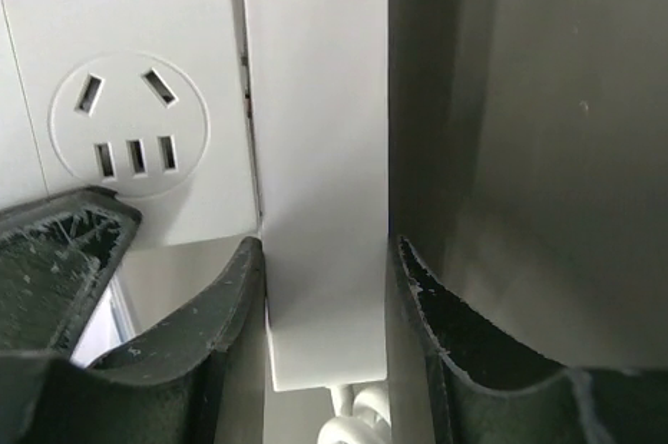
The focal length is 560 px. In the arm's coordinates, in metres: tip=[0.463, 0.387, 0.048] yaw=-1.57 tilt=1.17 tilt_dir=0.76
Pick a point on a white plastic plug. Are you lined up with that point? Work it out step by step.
White plastic plug: pixel (101, 82)
Going straight down, the gripper lands at: (334, 245)
Error right in the picture ≈ 0.001 m
Error up in the picture ≈ 0.042 m
Picture right, in the arm's axes = (cos(yaw), sin(yaw)) = (cos(-1.57), sin(-1.57)) = (0.001, -1.000)
Picture up, in the arm's axes = (-sin(yaw), cos(yaw)) = (1.000, 0.001)
Move = error right · picture right + error up · picture up = 0.001 · (0.001, -1.000) + 0.042 · (1.000, 0.001) = (0.042, -0.001) m
Goal = tip + move = (0.463, 0.387) + (0.042, -0.001) = (0.505, 0.386) m
Distance to move = √(0.042² + (-0.001)²) = 0.042 m
Lined up (within 0.02 m)? 0.042 ≥ 0.02, so no
